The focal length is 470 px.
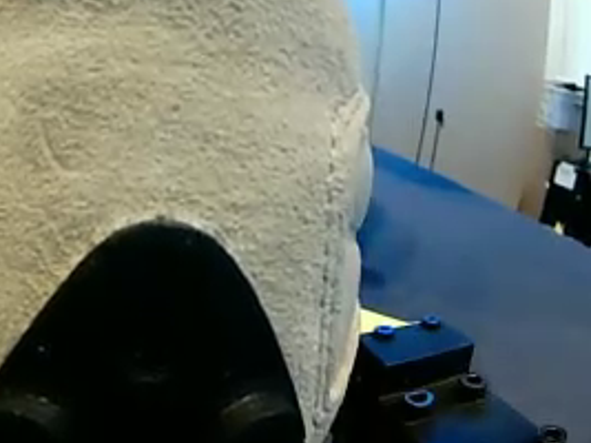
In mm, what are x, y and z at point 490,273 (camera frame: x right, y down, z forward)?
(118, 35, 263)

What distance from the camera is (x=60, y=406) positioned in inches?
1.87

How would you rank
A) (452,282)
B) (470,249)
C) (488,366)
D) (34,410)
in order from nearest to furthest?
(34,410) < (488,366) < (452,282) < (470,249)

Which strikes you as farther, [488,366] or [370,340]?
[488,366]

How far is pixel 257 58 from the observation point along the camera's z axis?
2.33 inches

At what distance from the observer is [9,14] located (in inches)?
1.88

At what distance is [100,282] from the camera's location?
49 millimetres

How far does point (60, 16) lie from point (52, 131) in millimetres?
15

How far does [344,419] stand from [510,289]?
192 millimetres

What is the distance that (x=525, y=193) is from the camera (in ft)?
9.256

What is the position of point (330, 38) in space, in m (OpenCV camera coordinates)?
(0.006, -0.026, 0.066)

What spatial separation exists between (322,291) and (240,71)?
0.032 m

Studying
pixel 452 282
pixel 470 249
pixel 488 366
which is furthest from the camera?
pixel 470 249

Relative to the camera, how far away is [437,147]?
2.525 metres

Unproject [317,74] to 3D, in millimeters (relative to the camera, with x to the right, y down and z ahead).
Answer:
(4, -20, 65)

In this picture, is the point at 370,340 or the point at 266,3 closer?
the point at 266,3

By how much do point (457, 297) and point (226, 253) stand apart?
7.90 inches

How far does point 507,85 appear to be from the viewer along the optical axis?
2.512 m

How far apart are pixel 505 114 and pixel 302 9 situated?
287.4 cm

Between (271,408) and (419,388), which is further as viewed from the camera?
(419,388)

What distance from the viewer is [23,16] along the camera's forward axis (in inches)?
1.89

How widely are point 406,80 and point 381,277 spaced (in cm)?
229.6

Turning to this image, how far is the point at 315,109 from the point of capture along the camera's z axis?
0.065 meters
